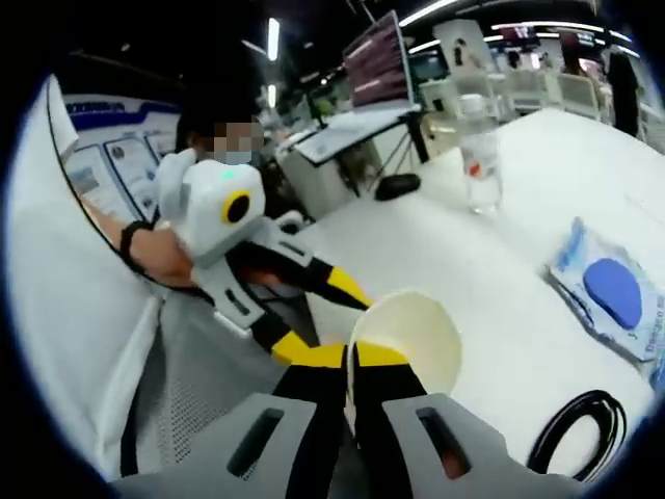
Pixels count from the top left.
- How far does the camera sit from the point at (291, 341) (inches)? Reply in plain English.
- The z-distance from the camera to the point at (291, 341) is 5.3 inches.
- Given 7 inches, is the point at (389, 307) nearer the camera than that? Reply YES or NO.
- YES
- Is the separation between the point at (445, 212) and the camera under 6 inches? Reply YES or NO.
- NO
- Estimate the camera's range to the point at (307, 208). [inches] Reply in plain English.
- Seen from the camera, the point at (307, 208) lies at a depth of 74.2 inches.
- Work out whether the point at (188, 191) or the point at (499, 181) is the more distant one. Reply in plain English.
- Ranking the point at (188, 191) and the point at (499, 181) by depth, the farther comes out as the point at (499, 181).
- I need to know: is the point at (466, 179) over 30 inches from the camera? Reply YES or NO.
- NO
